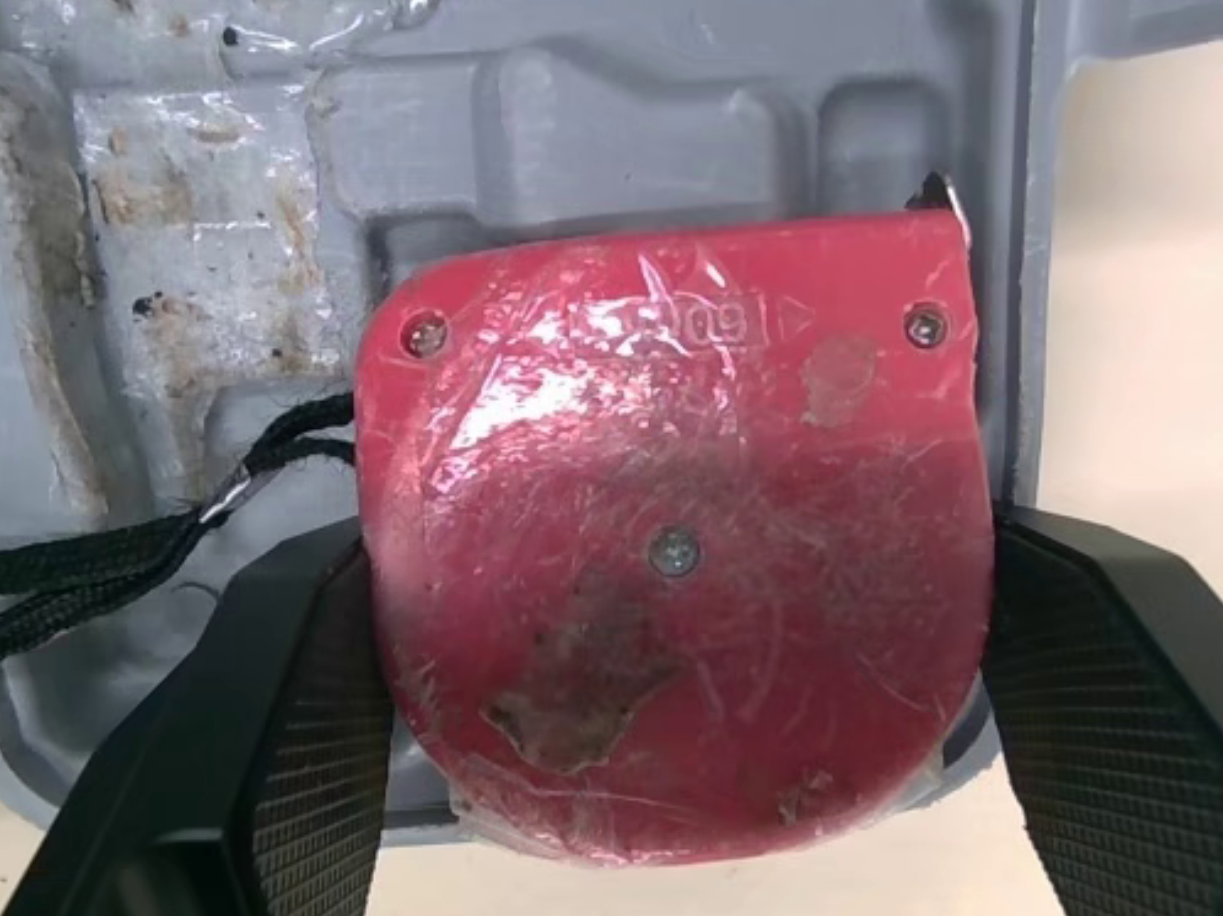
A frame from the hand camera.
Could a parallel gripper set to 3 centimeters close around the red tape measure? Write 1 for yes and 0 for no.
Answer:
0
